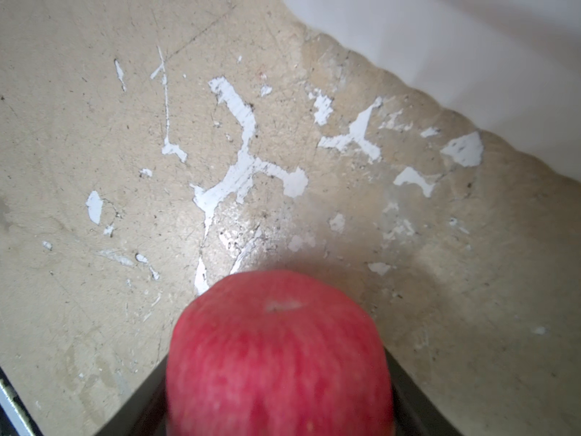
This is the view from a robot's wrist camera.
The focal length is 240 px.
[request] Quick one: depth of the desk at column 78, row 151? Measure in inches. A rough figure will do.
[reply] Roughly 5 inches from the viewpoint.
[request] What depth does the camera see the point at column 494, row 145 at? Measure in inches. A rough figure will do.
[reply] 4 inches.
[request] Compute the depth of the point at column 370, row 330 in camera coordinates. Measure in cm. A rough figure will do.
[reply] 7 centimeters or so.
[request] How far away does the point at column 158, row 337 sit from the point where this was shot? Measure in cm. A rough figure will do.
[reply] The camera is 13 centimeters from the point at column 158, row 337.
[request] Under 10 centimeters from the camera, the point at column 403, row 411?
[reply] Yes
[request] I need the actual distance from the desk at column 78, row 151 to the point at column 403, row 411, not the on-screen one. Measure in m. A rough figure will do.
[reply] About 0.19 meters apart.
